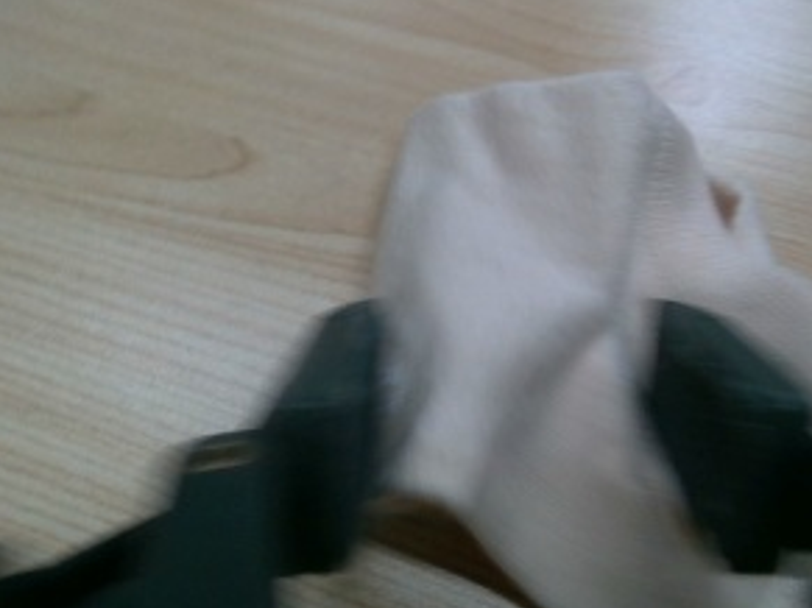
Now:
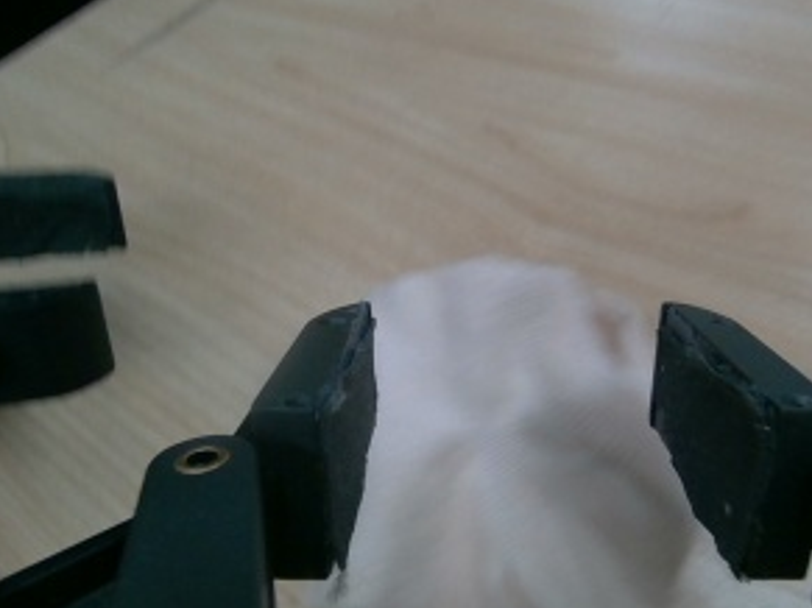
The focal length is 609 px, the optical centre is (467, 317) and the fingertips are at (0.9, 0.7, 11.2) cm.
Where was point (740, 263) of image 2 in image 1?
[57, 175]
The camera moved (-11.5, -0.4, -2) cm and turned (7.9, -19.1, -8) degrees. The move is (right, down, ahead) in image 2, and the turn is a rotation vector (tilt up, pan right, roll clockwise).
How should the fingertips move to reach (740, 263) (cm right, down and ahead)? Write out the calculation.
In image 1: (57, 175)
Lens distortion: small
With the camera's turn undone = (57, 175) rotated by (-7.9, 19.1, 8) degrees = (325, 241)
Shift in x = 325 - 740 = -415 px
Pixels from centre = 325 - 467 = -142 px
Depth = (focal length * move right - pixels from centre * move ahead) / shift = (609 * (-11.5) - (-142) * (-2)) / (-415) = (-7003.5 - 284) / (-415) = -7287.5 / (-415) = 17.6 cm
Right of the camera = (x - centre x) * depth / focal length = (740 - 467) * 17.6 / 609 = 7.9 cm
Down from the camera = (y - centre y) * depth / focal length = (263 - 317) * 17.6 / 609 = -1.6 cm
Offset = (right, down, depth) - fingertips = (7.9, -1.6, 17.6) - (0.9, 0.7, 11.2) = (7.0, -2.3, 6.4) cm
Would closing now pinch that exact spot? no
